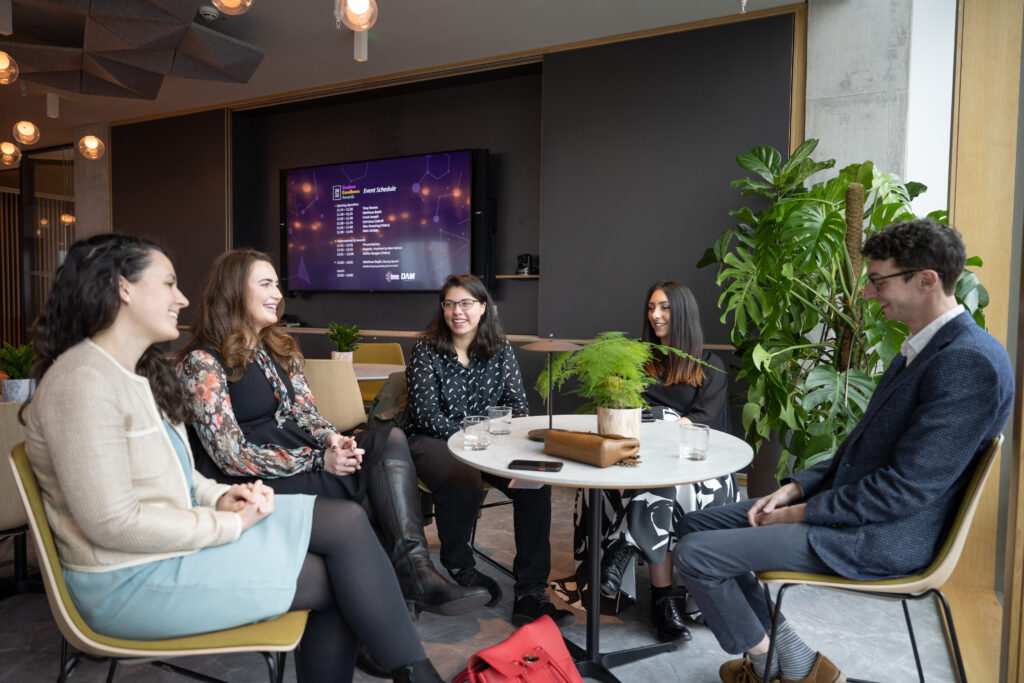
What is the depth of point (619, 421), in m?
1.976
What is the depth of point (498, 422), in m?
2.211
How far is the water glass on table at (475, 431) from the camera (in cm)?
204.1
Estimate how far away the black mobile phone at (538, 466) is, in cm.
181.3
